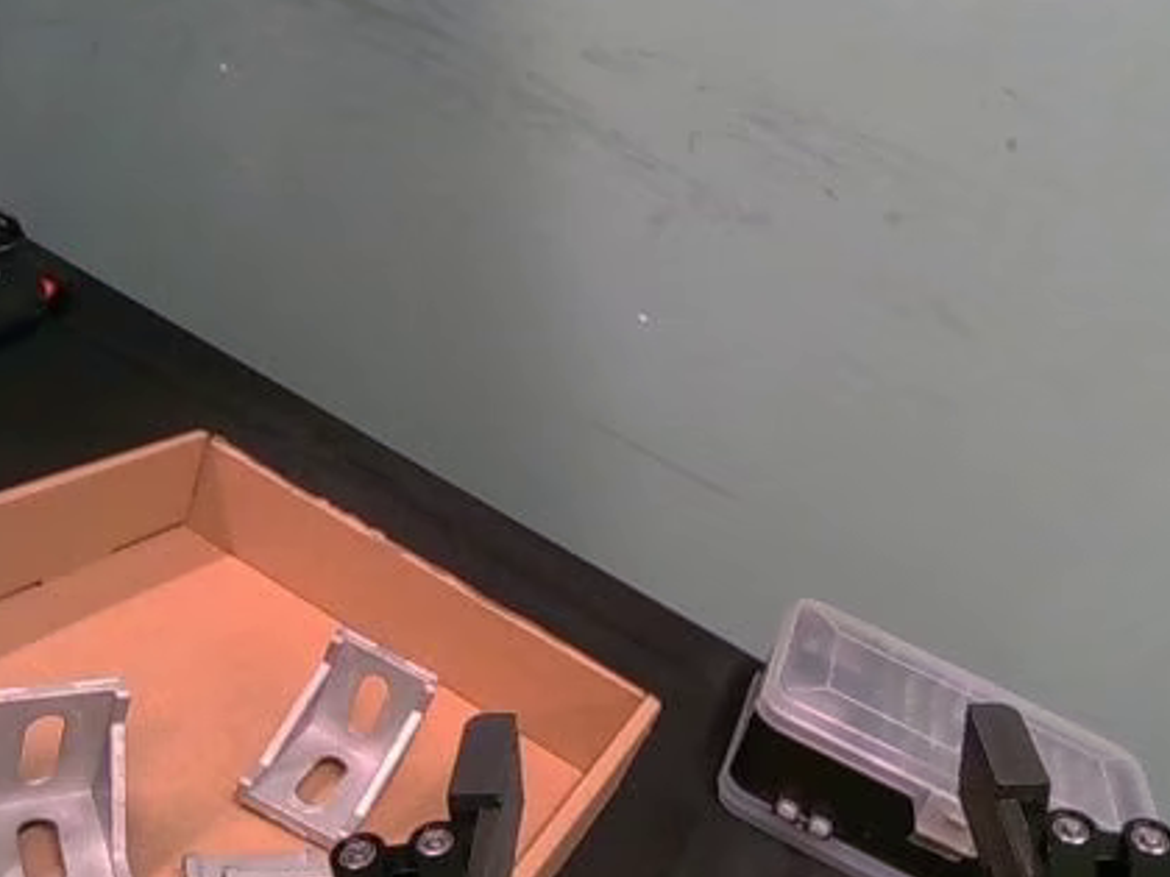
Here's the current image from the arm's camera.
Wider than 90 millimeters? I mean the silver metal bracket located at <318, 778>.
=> No.
